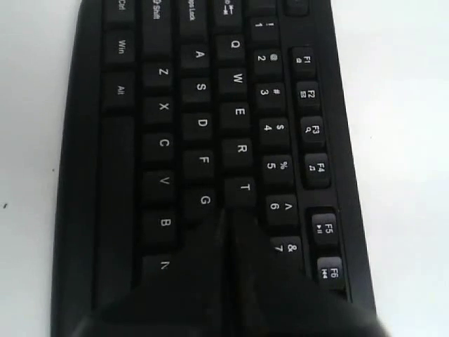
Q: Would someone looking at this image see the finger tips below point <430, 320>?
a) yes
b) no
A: b
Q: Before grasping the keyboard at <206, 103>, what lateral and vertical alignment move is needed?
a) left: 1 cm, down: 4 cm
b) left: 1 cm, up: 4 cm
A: b
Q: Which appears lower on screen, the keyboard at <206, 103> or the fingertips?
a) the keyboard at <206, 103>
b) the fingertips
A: b
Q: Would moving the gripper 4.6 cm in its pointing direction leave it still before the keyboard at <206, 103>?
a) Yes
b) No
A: a
